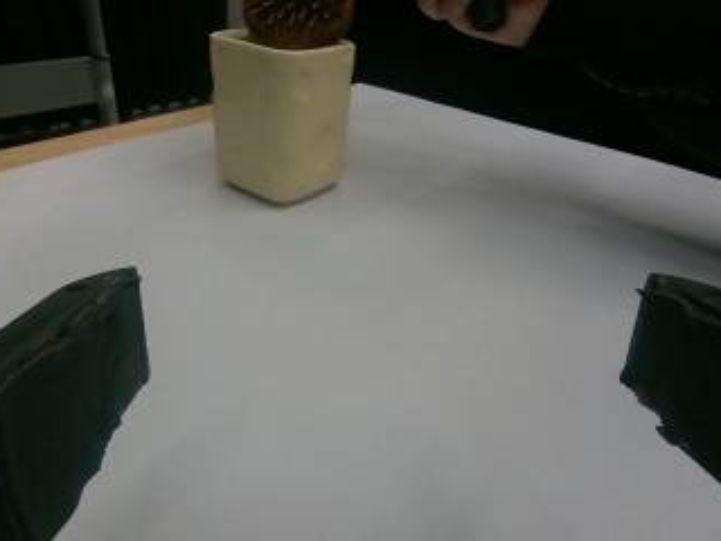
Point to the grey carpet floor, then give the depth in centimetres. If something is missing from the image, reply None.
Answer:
None
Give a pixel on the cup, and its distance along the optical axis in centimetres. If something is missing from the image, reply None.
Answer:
(x=282, y=111), 32.5cm
